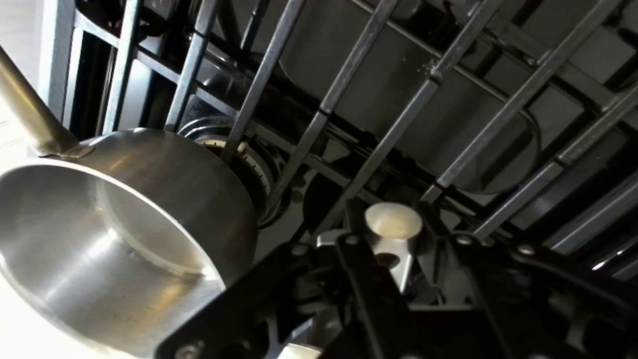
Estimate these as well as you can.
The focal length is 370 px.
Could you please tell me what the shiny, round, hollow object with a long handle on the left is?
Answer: A metal saucepan
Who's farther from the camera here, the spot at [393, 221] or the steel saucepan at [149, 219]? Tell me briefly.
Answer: The steel saucepan lies farther out.
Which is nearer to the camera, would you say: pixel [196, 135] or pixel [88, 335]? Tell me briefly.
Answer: The nearer one is pixel [88, 335].
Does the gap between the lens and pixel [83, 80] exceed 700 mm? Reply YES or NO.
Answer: NO
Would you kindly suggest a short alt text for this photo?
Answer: Steel saucepan beside stove grates, seen past a gripper
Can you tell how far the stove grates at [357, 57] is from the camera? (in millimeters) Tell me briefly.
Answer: It's 239 mm away.
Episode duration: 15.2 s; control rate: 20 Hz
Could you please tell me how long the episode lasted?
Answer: The episode lasted 15.2 seconds.
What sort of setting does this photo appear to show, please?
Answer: A kitchen stovetop
